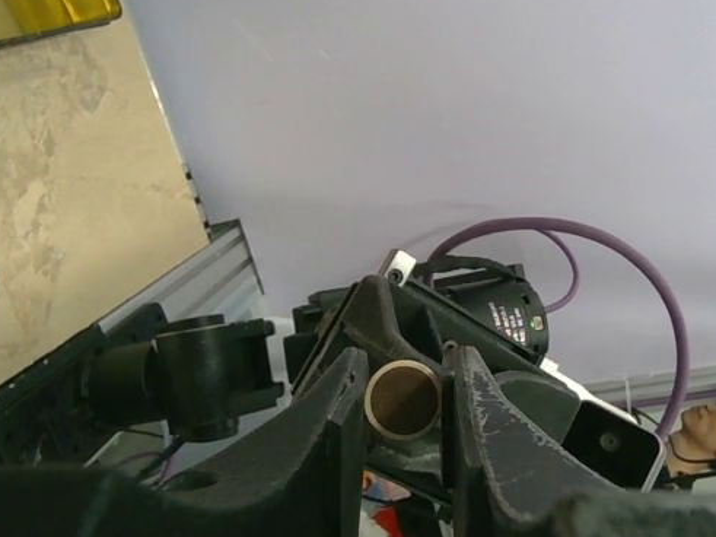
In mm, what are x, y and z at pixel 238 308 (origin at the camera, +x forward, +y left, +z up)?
(757, 135, -46)

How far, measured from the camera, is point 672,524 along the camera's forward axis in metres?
0.031

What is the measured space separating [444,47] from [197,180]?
33.1cm

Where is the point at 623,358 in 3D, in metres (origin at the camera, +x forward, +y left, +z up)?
(0.724, -0.321, -0.109)

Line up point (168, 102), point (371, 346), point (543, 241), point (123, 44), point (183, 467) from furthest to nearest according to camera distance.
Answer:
point (168, 102) → point (543, 241) → point (123, 44) → point (183, 467) → point (371, 346)

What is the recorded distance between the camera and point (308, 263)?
2.570ft

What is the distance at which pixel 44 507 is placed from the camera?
36 millimetres

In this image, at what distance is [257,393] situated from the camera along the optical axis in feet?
1.548

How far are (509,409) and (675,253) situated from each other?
652mm

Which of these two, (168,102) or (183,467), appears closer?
(183,467)

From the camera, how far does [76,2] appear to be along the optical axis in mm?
559

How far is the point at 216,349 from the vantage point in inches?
17.98

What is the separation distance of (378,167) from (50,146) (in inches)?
12.70

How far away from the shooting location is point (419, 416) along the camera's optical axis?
0.445 ft

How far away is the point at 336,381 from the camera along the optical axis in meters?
0.119

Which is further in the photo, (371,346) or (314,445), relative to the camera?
(371,346)

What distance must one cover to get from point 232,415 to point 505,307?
0.225 meters

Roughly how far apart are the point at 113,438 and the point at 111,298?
118 mm

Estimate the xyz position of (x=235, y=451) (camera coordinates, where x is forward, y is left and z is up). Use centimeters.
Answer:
(9.0, 1.6, -2.5)

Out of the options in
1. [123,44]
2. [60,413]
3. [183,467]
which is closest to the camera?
[60,413]

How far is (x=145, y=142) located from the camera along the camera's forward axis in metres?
0.656

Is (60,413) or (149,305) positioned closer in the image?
(60,413)

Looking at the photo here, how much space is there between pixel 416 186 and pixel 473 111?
10.6 centimetres
